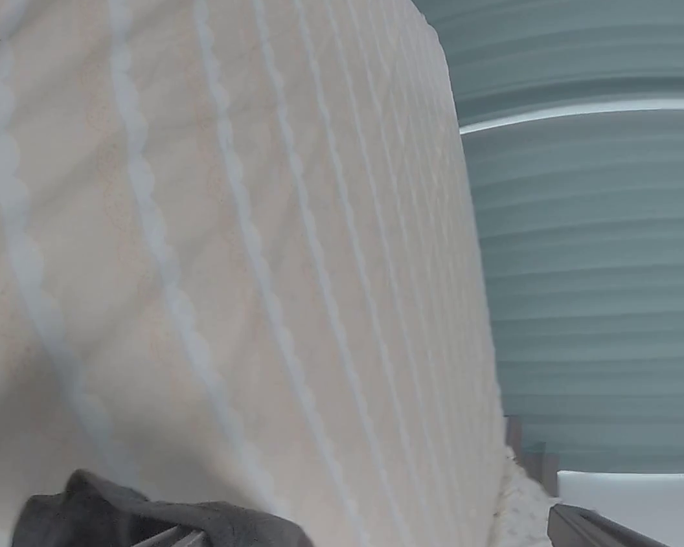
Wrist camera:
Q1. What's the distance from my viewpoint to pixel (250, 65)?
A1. ~283 mm.

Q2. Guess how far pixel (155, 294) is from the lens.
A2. ~192 mm.

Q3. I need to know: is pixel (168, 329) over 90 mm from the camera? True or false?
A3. True.

